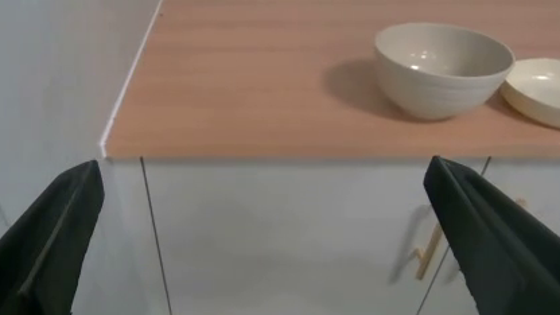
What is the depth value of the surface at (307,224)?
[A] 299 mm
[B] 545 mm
B

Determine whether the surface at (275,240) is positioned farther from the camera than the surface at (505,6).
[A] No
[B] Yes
A

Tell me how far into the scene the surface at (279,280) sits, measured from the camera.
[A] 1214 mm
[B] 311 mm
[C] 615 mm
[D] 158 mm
C

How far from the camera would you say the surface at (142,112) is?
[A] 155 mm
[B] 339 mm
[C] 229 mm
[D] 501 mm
D

